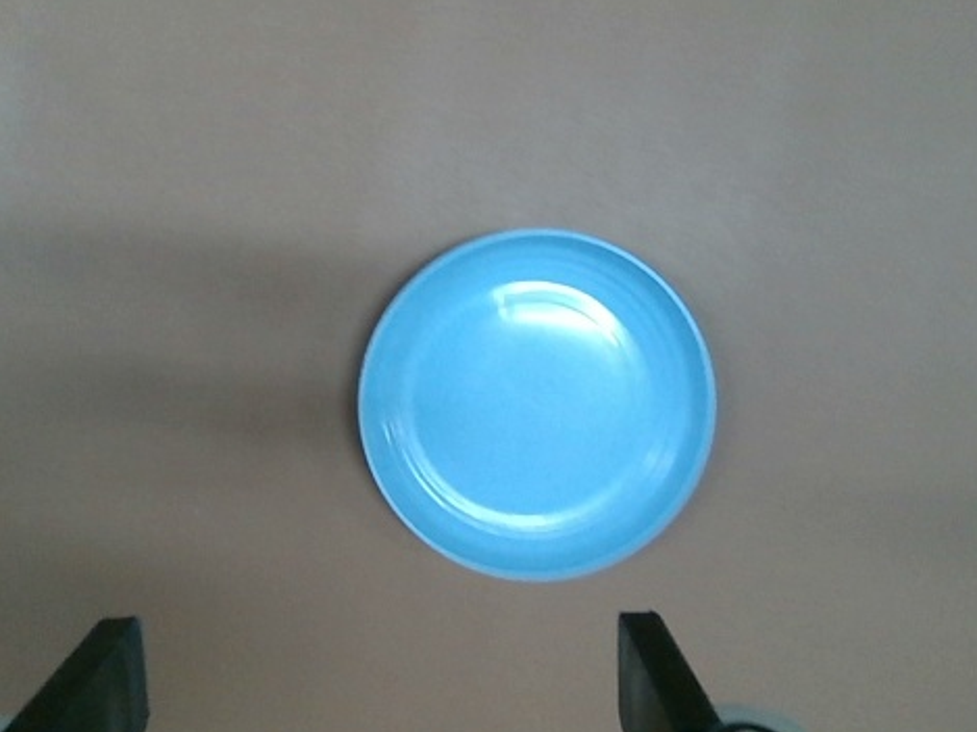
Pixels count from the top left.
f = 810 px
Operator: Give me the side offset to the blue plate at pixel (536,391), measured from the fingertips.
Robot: right by 7.1 cm
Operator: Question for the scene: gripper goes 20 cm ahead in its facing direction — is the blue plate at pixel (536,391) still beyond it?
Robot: yes
